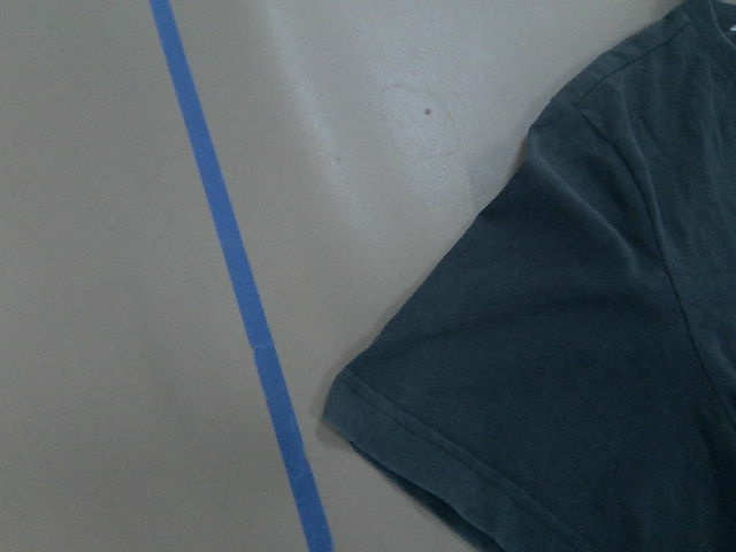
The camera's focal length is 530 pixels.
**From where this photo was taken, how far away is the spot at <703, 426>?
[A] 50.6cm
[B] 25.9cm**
[B] 25.9cm

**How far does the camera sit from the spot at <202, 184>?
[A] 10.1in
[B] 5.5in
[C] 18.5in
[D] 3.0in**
[A] 10.1in

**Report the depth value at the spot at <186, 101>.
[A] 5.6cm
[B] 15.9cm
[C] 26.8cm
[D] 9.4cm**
[C] 26.8cm

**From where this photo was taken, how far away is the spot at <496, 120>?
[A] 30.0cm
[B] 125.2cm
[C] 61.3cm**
[A] 30.0cm

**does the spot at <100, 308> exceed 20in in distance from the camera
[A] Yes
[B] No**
[B] No

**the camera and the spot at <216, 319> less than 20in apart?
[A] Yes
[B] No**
[A] Yes

